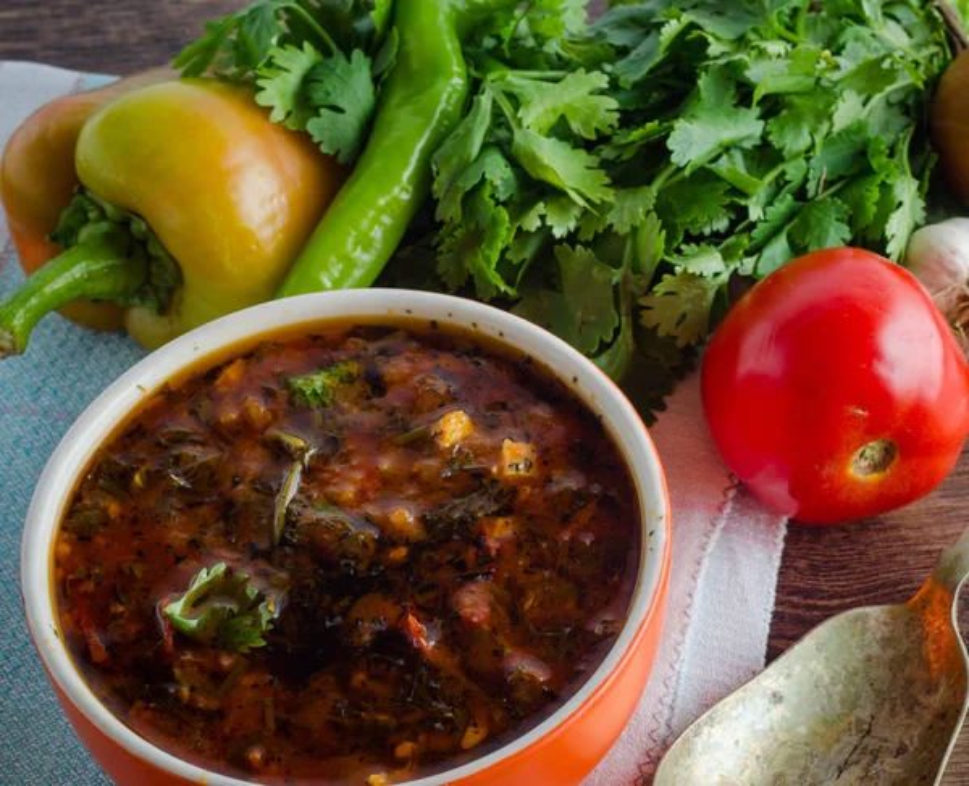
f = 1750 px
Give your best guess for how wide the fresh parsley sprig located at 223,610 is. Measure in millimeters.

About 17 mm across.

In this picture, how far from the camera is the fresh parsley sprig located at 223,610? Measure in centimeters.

39 cm, roughly.

